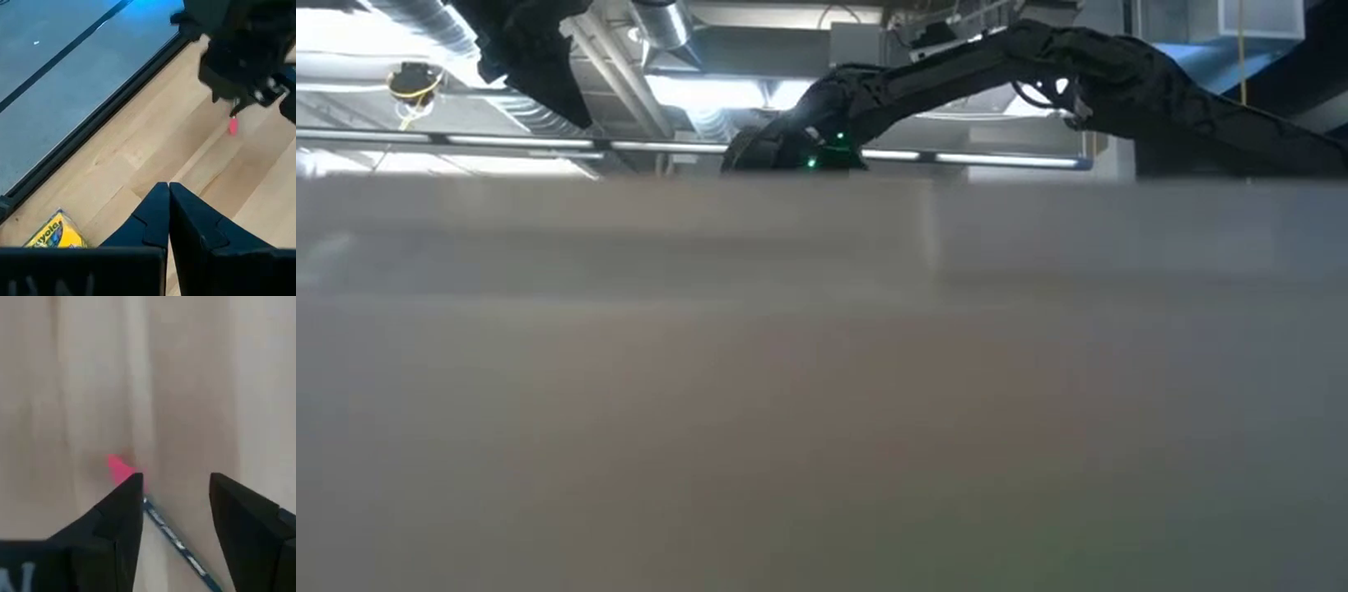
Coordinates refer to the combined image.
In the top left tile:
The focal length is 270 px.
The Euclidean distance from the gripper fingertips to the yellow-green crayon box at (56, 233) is 269mm.
